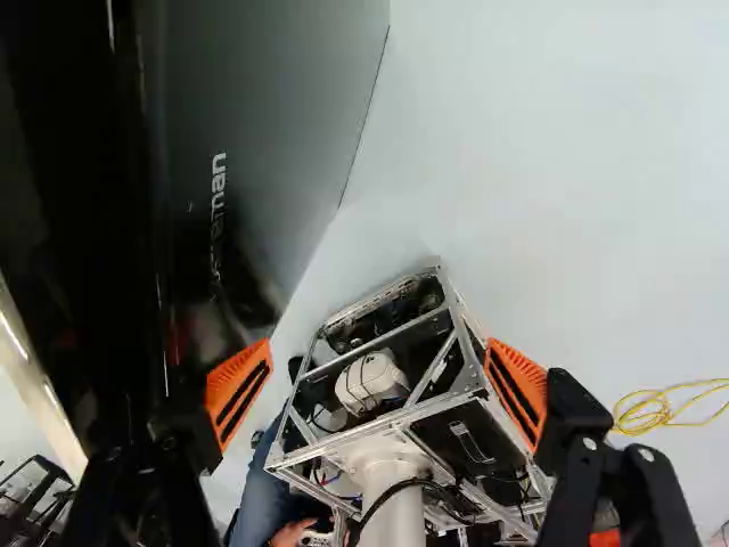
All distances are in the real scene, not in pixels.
est. distance the spot at pixel [451, 189] to the spot at pixel [645, 408] - 55.4 in
the spot at pixel [451, 189] distance from viewpoint - 31.2 in
the spot at pixel [477, 94]–the spot at pixel [407, 315] distance - 25.4 in
the spot at pixel [369, 464] compared to the spot at pixel [407, 315], nearer - The spot at pixel [369, 464]
larger camera distance the spot at pixel [76, 498] or the spot at pixel [319, 360] - The spot at pixel [319, 360]
range to the spot at pixel [645, 408] - 48.3 in
3D dist the spot at pixel [319, 360] to the spot at pixel [369, 464] - 20.6 in
